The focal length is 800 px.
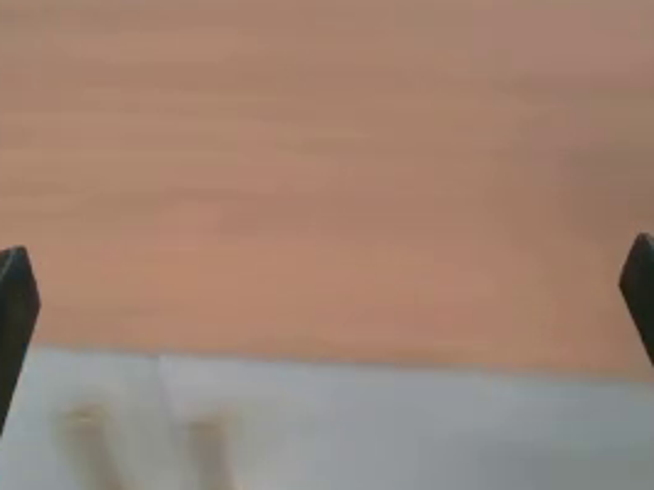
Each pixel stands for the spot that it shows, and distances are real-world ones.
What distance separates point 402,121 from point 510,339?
201 mm

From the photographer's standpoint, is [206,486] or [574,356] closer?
[574,356]

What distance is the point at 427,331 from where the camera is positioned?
421 millimetres

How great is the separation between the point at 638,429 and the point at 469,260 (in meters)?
0.145

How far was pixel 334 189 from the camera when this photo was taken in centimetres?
50.6

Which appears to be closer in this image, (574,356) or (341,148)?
(574,356)

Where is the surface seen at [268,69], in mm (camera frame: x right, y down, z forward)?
(-46, -132, 612)

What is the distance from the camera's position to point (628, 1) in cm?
70.2

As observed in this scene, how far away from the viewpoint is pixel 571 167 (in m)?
0.528

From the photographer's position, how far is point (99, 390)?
17.62 inches

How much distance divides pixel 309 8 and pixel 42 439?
1.353ft

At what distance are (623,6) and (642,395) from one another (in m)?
0.383

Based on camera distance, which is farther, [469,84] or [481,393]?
[469,84]

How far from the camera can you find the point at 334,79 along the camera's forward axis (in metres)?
0.601

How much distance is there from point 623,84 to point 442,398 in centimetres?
29.7

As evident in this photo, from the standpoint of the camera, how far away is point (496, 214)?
49.2cm

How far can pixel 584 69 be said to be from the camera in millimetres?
618

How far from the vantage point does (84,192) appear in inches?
19.71

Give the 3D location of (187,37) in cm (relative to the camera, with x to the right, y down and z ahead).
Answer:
(-11.4, -16.6, 64.5)

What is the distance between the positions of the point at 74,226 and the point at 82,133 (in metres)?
0.099

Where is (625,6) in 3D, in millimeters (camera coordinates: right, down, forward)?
(248, -199, 695)
